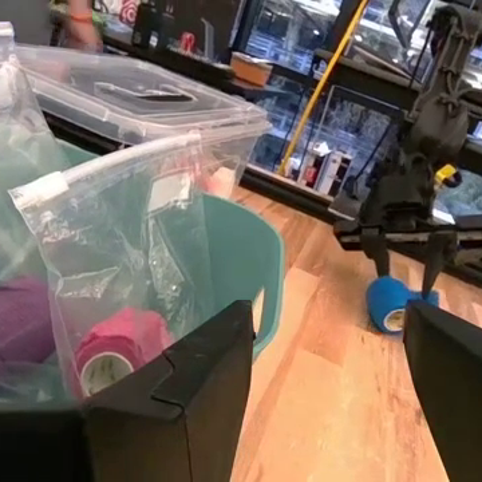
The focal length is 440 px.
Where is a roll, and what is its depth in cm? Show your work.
Pixel: (130, 339)
Endpoints: (76, 371), (163, 319)
Apparent span = √((163 - 76)² + (371 - 319)²) = 101 px
Real span ≈ 5.6 cm
Distance from the camera = focal length · real span / apparent span = 440 · 5.6 / 101 = 24.4 cm
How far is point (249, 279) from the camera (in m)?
0.30
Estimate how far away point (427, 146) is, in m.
0.49
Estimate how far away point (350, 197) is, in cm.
71.8
